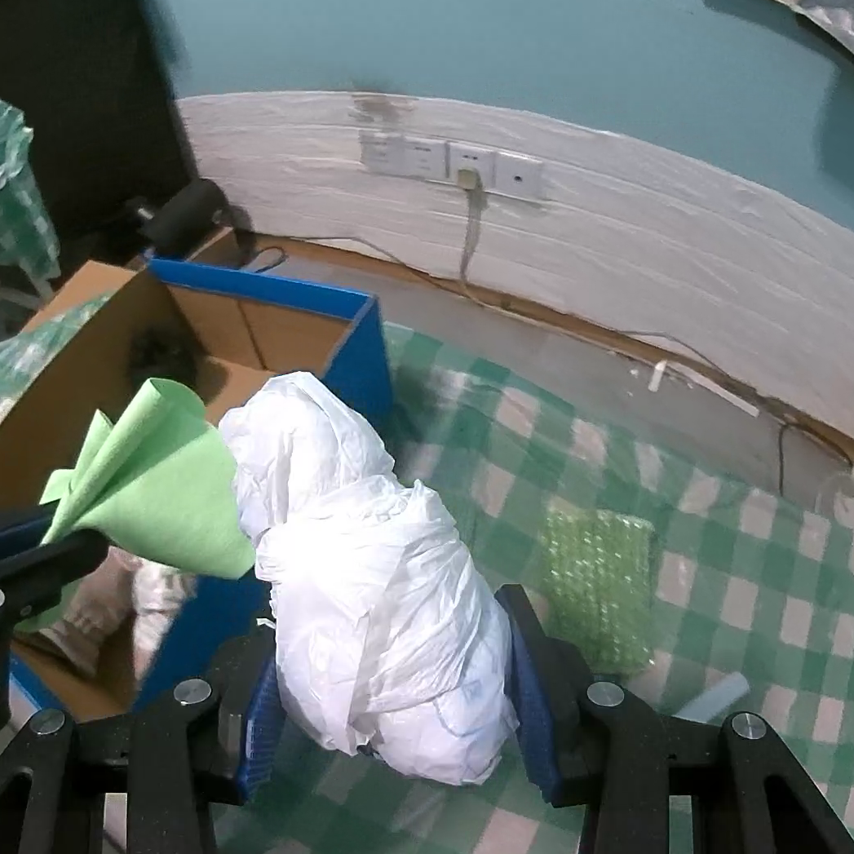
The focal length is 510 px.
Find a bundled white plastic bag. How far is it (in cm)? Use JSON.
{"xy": [389, 630], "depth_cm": 8.4}
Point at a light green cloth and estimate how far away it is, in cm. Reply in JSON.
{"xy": [149, 479], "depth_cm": 14.6}
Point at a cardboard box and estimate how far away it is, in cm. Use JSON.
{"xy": [258, 328], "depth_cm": 38.3}
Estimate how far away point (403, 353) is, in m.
0.40
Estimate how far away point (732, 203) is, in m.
0.54
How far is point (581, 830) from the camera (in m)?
0.23
